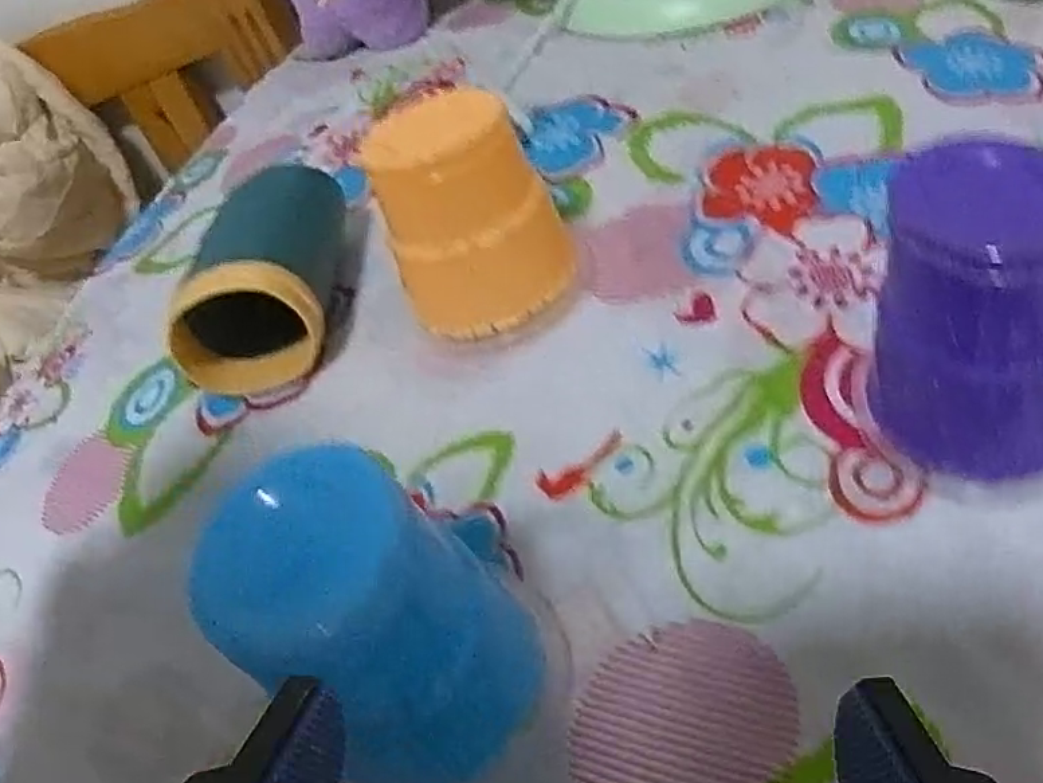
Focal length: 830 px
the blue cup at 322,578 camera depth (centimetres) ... 15
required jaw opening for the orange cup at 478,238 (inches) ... 2
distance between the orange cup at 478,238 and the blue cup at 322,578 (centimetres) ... 15
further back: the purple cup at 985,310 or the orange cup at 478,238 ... orange cup
